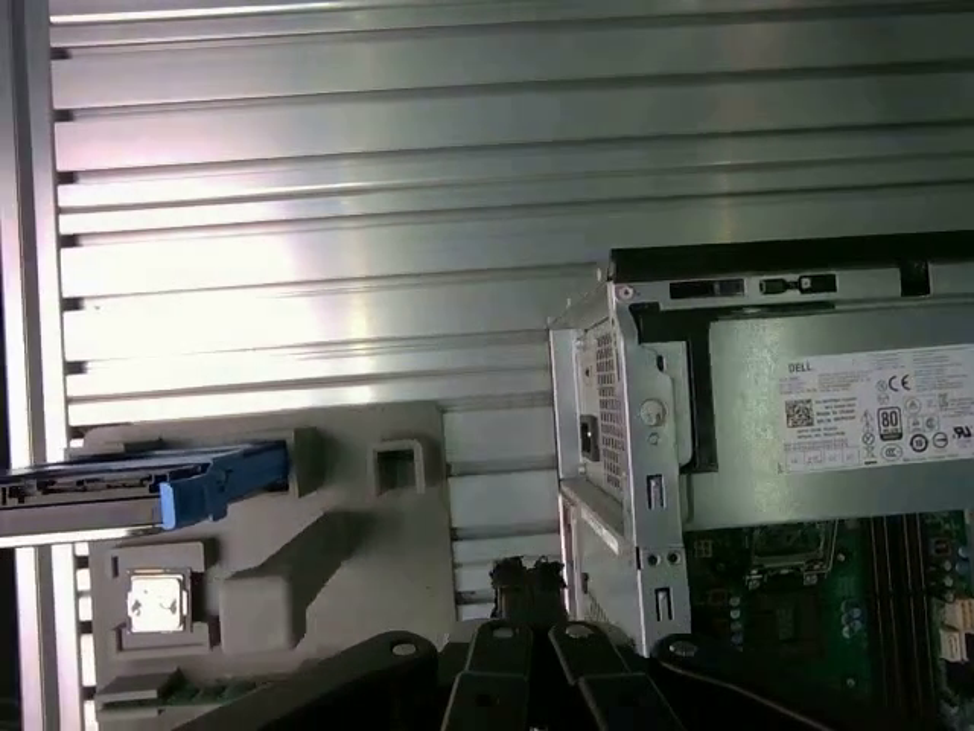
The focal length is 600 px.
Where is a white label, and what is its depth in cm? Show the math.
Pixel: (868, 411)
Edge pixels: (873, 352), (882, 465)
Size in pixels = sqrt((882 - 873)**2 + (465 - 352)**2) = 113 px
True size ~ 4.1 cm
Depth = focal length * true size / size in pixels = 600 * 4.1 / 113 = 21.8 cm
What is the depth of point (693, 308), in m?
0.210
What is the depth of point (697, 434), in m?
0.214
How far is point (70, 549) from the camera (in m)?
0.363
